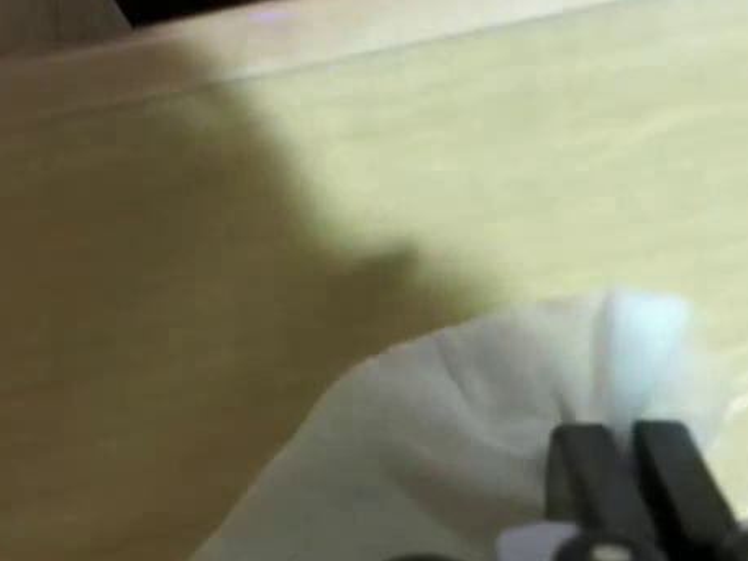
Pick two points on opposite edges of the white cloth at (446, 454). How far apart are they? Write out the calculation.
Real span: about 8.1 cm
Opposite edges: (200, 547), (702, 358)
Span in pixels = sqrt((702 - 200)^2 + (547 - 358)^2) = 536 px
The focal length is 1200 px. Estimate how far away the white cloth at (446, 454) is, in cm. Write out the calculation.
Depth = focal length * real span / span in pixels = 1200 * 8.1 / 536 = 18.1 cm
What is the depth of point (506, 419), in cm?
17.5
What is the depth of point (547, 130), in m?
0.201
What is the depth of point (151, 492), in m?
0.191
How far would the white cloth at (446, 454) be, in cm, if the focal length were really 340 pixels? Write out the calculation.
Depth = focal length * real span / span in pixels = 340 * 8.1 / 536 = 5.1 cm
